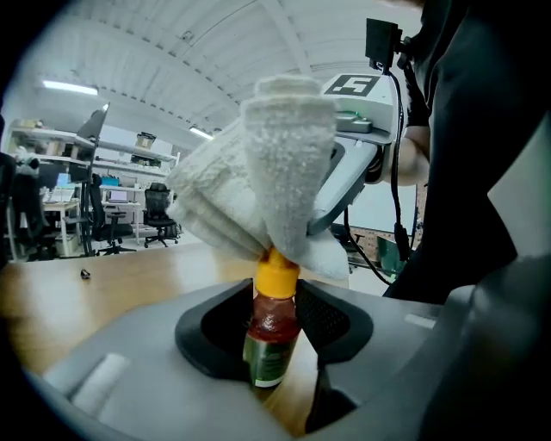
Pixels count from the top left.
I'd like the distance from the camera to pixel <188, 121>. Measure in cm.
248.1 cm.

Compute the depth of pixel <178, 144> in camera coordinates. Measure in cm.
282.6 cm.

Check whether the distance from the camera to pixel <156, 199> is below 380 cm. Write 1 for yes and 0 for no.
1

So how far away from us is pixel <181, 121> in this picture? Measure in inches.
94.3 in.

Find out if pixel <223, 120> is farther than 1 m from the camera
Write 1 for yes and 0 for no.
1

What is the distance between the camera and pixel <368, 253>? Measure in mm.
2363 mm.

